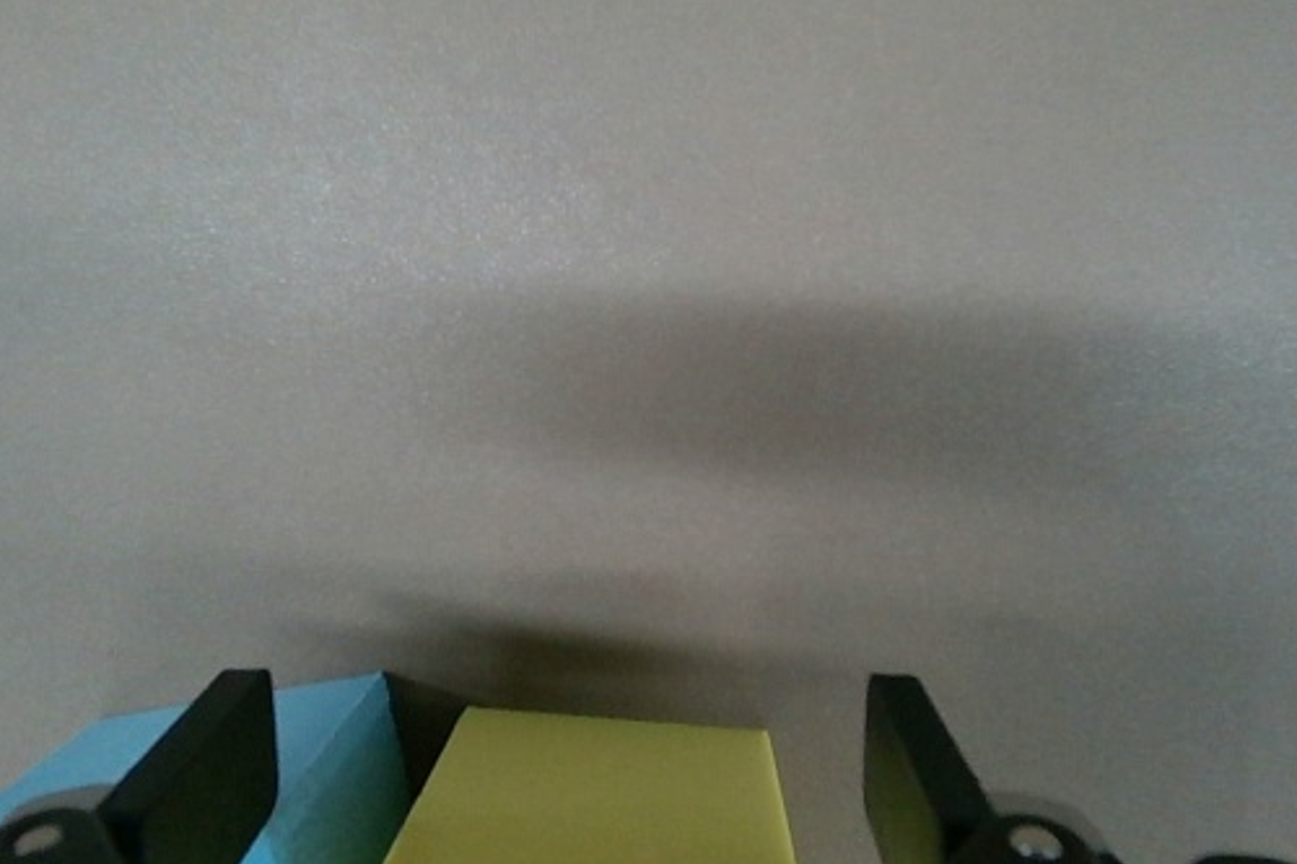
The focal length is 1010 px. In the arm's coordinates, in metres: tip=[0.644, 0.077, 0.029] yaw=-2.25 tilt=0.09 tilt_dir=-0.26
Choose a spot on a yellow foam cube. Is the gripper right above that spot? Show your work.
Yellow foam cube: pixel (564, 841)
Where the gripper would land: (587, 673)
Offset right in the picture: about 0.000 m
Offset up in the picture: about -0.011 m
Picture right, in the arm's axes = (cos(yaw), sin(yaw)) = (cos(-2.25), sin(-2.25)) = (-0.628, -0.778)
Picture up, in the arm's axes = (-sin(yaw), cos(yaw)) = (0.778, -0.628)
Move = offset right * picture right + offset up * picture up = 0.000 * (-0.628, -0.778) + (-0.011) * (0.778, -0.628) = (-0.009, 0.007) m
Target = tip + move = (0.644, 0.077) + (-0.009, 0.007) = (0.635, 0.084) m
Length of the move = sqrt((-0.009)^2 + 0.007^2) = 0.011 m
Lined up (within 0.02 m)? 0.011 < 0.02, so yes
